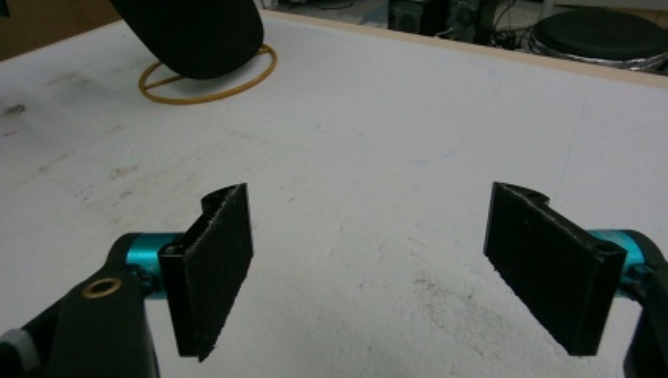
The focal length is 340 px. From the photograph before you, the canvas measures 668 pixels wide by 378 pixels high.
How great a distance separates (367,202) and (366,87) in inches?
6.13

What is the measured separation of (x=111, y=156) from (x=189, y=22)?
0.14 meters

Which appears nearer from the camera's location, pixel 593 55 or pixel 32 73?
pixel 32 73

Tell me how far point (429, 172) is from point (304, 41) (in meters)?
0.28

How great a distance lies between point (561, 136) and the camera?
0.26 m

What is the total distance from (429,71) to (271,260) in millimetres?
258

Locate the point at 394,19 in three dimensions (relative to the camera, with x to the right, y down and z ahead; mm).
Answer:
(281, -777, 1568)

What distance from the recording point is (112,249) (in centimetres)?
7.6

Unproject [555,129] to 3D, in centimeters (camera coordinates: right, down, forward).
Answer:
(17.3, -4.6, 26.6)

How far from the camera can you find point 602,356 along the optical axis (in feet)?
0.49

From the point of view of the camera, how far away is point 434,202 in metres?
0.22

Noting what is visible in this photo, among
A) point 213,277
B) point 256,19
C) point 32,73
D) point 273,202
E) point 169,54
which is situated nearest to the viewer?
point 213,277

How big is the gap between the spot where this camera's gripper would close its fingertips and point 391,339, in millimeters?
83

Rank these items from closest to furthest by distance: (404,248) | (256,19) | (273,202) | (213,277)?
(213,277)
(404,248)
(273,202)
(256,19)

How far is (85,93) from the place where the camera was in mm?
383

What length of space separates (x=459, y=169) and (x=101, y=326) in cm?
23.0

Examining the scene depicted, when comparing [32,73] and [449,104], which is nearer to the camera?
[449,104]

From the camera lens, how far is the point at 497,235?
11.0cm

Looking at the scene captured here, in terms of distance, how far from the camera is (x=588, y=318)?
7.1 centimetres

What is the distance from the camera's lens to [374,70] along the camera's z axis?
1.193ft

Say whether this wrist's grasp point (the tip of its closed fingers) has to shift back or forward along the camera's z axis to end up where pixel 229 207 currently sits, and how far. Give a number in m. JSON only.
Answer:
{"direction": "back", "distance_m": 0.022}

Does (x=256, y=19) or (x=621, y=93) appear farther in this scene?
(x=256, y=19)

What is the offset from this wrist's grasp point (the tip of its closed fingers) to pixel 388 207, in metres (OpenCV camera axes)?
(0.027, 0.005, 0.109)

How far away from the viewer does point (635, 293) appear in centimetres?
6.9

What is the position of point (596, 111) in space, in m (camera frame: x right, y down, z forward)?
(0.216, -0.064, 0.279)

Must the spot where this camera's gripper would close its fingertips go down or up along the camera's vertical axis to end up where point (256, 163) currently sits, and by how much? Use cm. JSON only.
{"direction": "up", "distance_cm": 2.6}

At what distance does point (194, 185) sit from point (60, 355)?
217 millimetres
